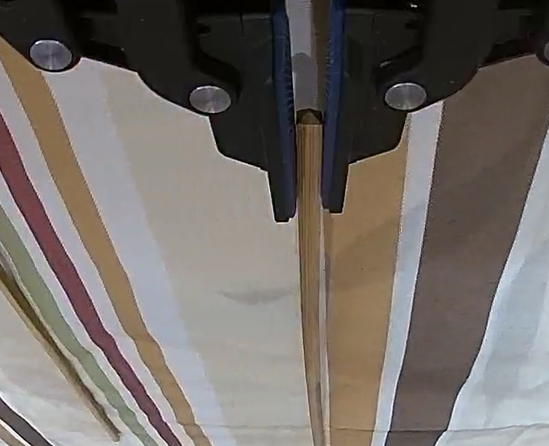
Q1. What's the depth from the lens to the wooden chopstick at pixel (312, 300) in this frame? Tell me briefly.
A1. Roughly 18.6 cm.

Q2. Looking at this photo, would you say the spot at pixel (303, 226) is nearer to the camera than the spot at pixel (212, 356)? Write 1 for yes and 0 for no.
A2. 1

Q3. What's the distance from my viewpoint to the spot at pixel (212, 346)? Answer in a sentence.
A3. It's about 22.2 cm away.

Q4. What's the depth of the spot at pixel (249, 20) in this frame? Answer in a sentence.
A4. I'd estimate 6.9 cm.

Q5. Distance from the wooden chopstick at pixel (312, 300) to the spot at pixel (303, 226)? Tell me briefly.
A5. Roughly 4.1 cm.

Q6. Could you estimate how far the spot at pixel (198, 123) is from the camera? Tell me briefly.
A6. About 14.5 cm.

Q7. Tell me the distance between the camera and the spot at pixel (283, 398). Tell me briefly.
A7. Approximately 24.7 cm.

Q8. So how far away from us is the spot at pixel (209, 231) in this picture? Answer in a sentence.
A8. It's roughly 17.4 cm from the lens.

